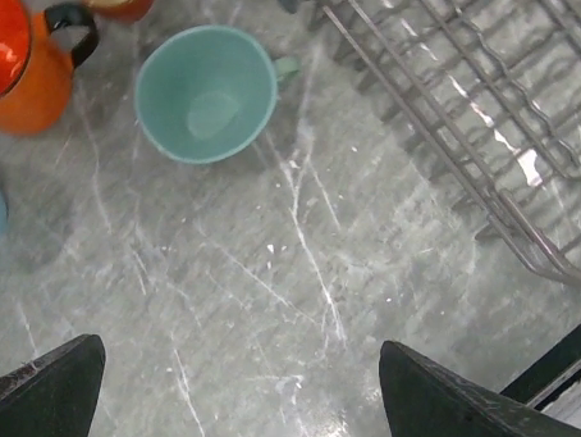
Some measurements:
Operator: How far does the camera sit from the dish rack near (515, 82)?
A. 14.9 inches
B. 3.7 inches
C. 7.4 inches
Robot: A
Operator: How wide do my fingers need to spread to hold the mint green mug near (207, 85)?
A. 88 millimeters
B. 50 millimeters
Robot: A
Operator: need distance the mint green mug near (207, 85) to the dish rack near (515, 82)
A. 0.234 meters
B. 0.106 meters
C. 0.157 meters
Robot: A
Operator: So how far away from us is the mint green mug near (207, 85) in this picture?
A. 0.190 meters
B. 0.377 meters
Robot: B
